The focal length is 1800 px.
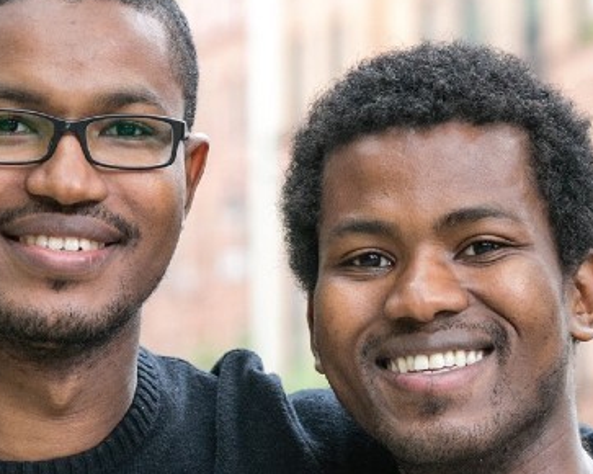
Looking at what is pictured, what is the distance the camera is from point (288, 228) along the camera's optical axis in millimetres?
3094

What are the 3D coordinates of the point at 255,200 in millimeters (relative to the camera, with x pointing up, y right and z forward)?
(734, -819, 36122)

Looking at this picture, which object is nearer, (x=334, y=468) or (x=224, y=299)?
(x=334, y=468)

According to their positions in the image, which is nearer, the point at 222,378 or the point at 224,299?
the point at 222,378

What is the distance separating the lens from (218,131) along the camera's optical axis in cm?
4666

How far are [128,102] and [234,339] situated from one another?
3432 centimetres

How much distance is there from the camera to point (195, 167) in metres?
3.15

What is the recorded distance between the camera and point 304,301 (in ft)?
10.4

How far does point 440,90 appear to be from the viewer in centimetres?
283

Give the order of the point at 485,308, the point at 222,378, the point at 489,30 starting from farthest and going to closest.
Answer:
the point at 489,30 → the point at 222,378 → the point at 485,308

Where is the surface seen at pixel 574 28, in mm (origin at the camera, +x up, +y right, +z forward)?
(3808, 5083, 33345)

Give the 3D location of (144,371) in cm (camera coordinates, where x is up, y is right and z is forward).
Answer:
(-24, -27, 313)

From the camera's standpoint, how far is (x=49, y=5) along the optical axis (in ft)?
9.49

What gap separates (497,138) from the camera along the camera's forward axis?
283 cm

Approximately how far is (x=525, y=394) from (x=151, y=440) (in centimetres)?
66

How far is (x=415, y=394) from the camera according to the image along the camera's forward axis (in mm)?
2736

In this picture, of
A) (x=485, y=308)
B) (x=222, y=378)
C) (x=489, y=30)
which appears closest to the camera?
(x=485, y=308)

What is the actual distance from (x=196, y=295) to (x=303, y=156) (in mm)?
39148

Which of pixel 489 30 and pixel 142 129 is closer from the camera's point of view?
pixel 142 129

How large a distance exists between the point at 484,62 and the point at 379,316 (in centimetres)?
45

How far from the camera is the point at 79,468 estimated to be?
2.89 metres

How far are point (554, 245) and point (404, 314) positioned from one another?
0.29m

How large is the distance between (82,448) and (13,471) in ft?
0.47
